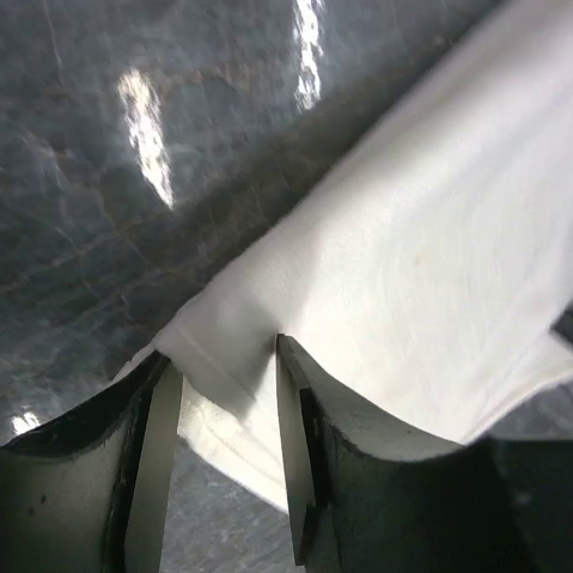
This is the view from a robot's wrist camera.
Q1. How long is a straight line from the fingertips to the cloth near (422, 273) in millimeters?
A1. ~88 mm

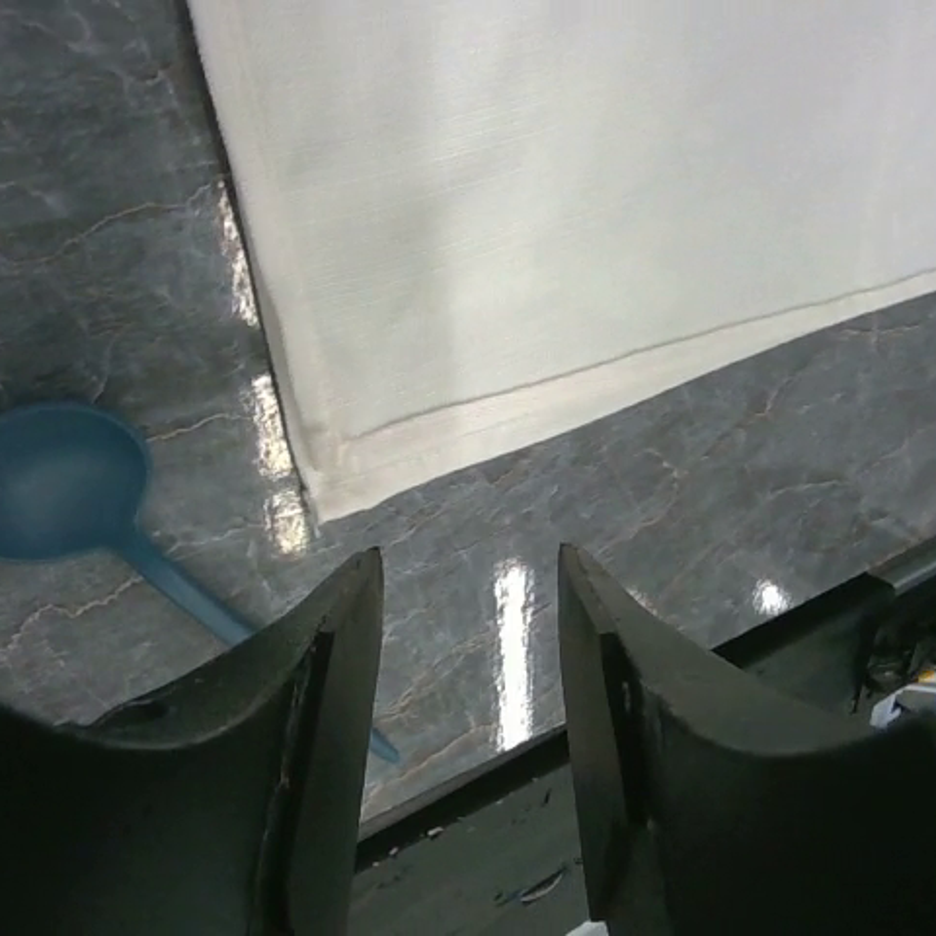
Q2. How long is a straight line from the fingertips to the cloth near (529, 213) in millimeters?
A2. ~114 mm

